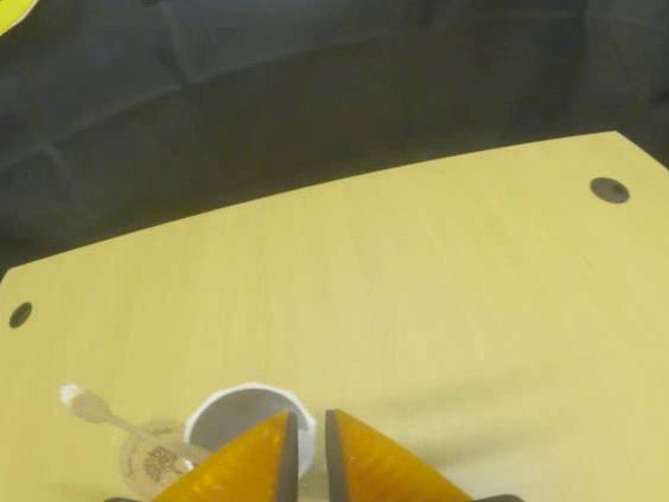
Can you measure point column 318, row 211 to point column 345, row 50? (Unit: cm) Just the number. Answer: 26
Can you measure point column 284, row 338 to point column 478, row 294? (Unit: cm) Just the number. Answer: 19
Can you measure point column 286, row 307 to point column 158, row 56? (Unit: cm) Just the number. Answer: 44
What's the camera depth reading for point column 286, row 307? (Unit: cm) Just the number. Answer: 39
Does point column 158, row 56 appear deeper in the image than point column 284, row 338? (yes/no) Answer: Yes
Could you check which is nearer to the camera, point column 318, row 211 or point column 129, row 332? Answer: point column 129, row 332
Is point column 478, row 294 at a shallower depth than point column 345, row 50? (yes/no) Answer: Yes
